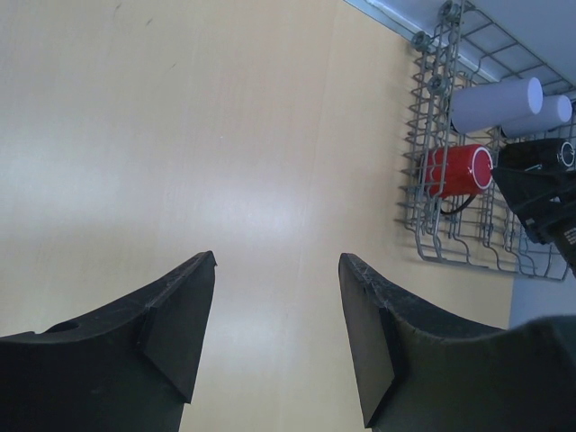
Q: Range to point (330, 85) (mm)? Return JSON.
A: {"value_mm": 538}
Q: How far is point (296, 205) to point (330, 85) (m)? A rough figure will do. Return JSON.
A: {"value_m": 0.20}
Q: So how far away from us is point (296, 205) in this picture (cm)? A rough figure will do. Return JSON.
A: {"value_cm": 51}
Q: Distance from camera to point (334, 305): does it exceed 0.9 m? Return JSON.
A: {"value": false}
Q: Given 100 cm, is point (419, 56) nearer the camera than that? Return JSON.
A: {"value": true}
